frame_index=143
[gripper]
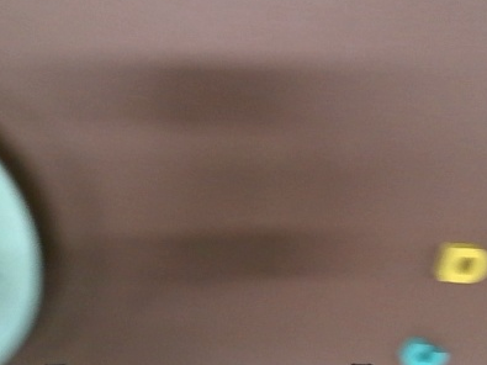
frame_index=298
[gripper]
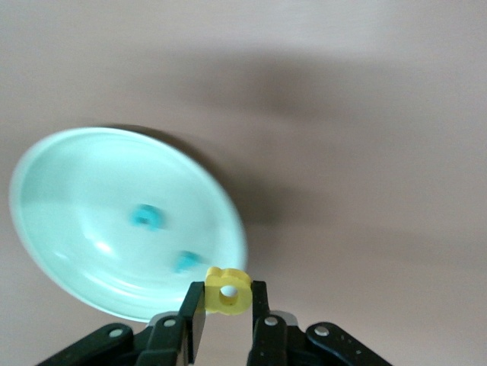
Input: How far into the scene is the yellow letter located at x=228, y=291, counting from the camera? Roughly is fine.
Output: about 149 mm
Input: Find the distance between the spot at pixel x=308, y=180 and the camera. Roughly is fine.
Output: about 231 mm
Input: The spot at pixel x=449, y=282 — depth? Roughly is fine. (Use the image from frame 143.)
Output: about 294 mm
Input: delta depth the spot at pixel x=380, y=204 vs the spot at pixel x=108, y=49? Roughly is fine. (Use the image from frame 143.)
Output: about 36 mm
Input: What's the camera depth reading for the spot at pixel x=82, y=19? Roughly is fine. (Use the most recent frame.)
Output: about 197 mm
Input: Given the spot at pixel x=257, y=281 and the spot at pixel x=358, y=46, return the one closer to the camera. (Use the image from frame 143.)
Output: the spot at pixel x=358, y=46
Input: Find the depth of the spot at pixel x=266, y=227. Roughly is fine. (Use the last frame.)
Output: about 255 mm
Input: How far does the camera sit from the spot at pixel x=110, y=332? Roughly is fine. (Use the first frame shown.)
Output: about 293 mm
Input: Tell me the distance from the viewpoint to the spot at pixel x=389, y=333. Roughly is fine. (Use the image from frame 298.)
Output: about 296 mm
